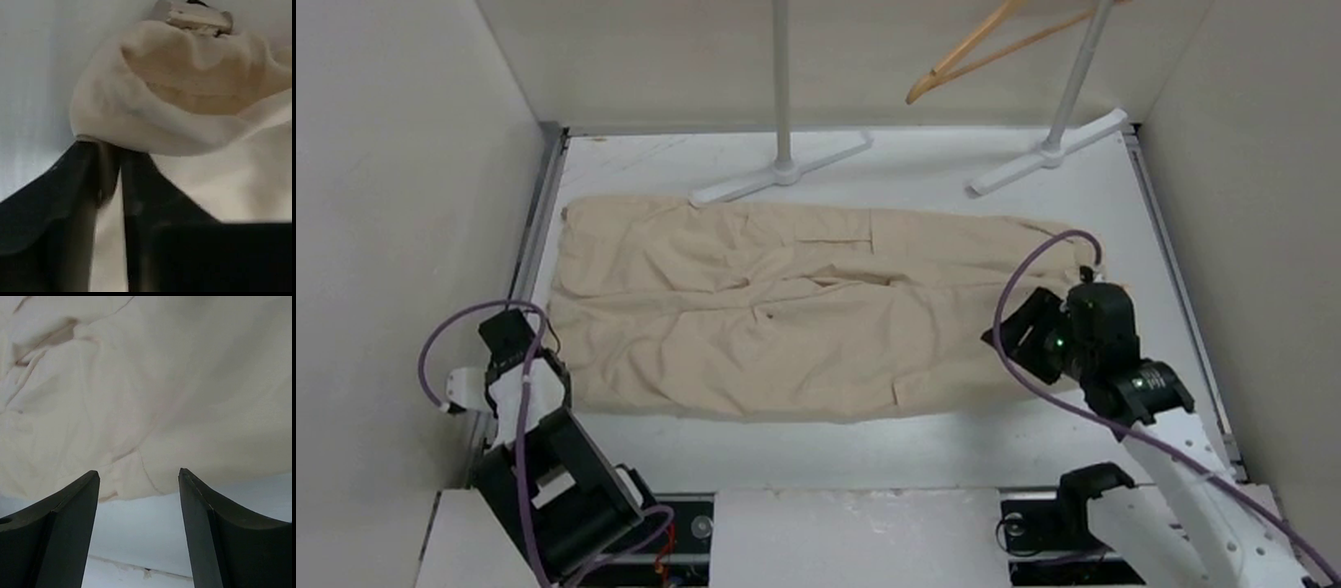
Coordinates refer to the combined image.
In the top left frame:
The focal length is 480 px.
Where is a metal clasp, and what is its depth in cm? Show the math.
Pixel: (192, 16)
Edge pixels: (155, 4), (232, 27)
Span in the image = √((232 - 155)² + (27 - 4)²) = 80 px
Real span ≈ 2.4 cm
Distance = focal length · real span / span in the image = 480 · 2.4 / 80 = 14.4 cm
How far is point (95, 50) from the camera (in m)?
0.144
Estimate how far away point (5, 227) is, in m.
0.076
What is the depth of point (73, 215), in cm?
8.6
